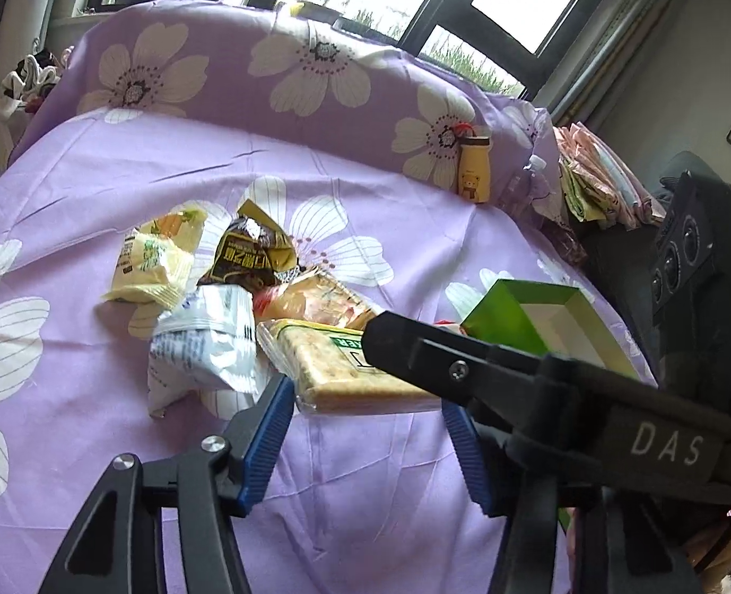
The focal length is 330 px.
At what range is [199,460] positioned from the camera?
66mm

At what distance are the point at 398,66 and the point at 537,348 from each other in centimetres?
55.8

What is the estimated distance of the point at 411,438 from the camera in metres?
0.212

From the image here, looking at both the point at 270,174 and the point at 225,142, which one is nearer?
the point at 270,174

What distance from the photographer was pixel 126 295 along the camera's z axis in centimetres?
16.8

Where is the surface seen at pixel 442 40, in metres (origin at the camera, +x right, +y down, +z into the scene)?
(0.301, -1.028, 0.977)

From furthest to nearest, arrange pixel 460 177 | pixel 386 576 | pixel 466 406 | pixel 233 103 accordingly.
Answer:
pixel 460 177, pixel 233 103, pixel 386 576, pixel 466 406

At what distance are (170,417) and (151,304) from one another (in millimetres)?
82

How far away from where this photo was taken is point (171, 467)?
64 mm

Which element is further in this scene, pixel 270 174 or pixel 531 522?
pixel 270 174

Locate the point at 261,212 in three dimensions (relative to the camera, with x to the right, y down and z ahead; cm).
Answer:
(-8.1, -6.5, 23.9)

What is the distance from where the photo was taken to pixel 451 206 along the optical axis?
1.735 feet

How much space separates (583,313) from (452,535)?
0.342 metres

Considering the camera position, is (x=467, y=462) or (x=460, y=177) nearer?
(x=467, y=462)

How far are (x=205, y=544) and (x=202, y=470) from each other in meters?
0.023

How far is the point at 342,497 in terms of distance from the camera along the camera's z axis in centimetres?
16.5

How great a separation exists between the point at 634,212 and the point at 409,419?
91.9 cm

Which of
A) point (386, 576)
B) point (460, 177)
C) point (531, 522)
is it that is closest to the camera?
point (531, 522)

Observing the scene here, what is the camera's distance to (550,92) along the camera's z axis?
1115 millimetres

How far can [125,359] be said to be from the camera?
16.0 cm

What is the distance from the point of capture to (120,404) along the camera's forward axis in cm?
14.1

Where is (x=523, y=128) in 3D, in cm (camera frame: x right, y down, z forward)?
(38.3, -41.2, 64.9)

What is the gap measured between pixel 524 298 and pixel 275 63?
0.504 meters
